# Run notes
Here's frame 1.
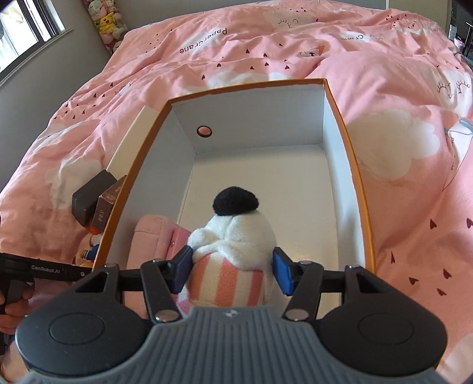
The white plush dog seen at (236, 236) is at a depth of 5.4 in.
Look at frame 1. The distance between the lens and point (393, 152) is 8.6 in.
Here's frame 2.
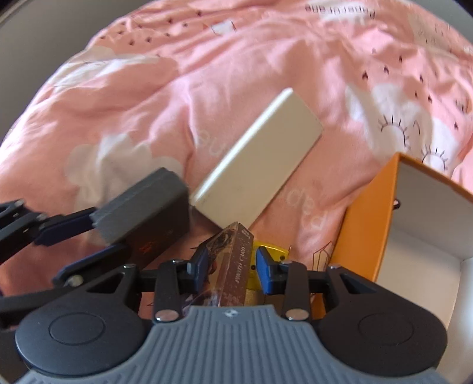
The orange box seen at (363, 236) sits 5.4 in from the camera.
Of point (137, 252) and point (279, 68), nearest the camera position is point (137, 252).
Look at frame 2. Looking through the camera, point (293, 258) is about 8.4 in away.
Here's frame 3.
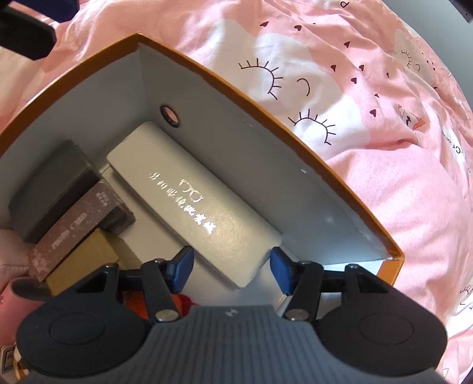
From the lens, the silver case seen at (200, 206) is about 6.7 in away.
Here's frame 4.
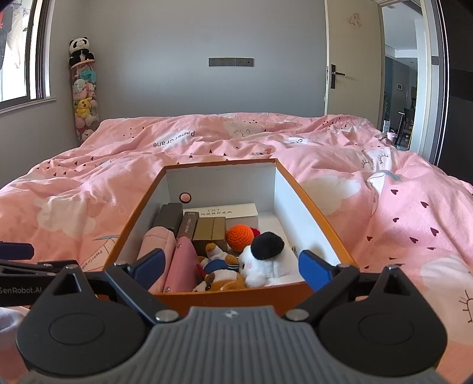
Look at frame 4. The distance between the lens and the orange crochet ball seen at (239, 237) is 12.9 in.
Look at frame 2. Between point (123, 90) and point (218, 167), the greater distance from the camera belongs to point (123, 90).
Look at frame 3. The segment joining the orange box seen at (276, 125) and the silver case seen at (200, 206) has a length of 3.7 in.
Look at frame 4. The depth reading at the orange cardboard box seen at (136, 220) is 9.6 in.
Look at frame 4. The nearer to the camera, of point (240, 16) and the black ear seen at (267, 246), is the black ear seen at (267, 246).
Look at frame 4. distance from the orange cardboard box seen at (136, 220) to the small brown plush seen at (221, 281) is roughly 4.8 in
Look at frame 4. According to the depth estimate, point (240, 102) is 80.5 in from the camera.
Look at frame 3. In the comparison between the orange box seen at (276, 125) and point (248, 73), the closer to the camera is the orange box seen at (276, 125).
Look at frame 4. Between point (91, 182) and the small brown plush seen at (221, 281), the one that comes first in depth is the small brown plush seen at (221, 281).
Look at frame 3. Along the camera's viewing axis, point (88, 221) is 4.8 in out.
